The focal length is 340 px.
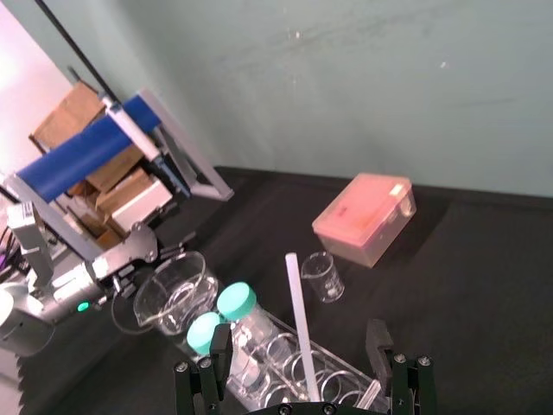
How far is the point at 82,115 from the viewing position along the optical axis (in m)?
1.663

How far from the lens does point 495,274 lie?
13.58 inches

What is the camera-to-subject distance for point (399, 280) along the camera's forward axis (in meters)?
0.393

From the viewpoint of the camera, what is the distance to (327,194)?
599 mm

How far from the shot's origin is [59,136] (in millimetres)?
1627

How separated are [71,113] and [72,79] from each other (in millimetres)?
825

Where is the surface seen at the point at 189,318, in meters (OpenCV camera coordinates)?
(-0.097, 0.114, 0.366)

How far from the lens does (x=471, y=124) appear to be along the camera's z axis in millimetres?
684

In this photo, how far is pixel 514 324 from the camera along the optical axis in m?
0.301

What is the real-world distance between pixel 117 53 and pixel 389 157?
1.346m

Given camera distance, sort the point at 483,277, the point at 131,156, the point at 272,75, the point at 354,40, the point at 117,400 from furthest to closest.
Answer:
the point at 131,156 > the point at 272,75 > the point at 354,40 > the point at 117,400 > the point at 483,277

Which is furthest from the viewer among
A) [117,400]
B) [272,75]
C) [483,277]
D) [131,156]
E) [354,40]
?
[131,156]

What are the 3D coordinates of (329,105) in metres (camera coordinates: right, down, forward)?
(0.132, -0.287, 0.904)

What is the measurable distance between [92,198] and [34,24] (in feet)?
3.520

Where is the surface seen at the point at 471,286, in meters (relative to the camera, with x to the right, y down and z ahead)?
(0.197, 0.076, 0.347)

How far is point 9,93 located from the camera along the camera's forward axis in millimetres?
2137

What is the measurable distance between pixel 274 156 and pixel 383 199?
0.873 metres

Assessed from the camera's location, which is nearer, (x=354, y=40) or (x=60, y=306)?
(x=60, y=306)

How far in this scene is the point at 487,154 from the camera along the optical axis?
0.706 meters

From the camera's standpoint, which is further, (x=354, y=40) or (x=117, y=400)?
(x=354, y=40)

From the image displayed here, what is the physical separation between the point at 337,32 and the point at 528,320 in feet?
2.184

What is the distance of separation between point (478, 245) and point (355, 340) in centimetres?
17.5
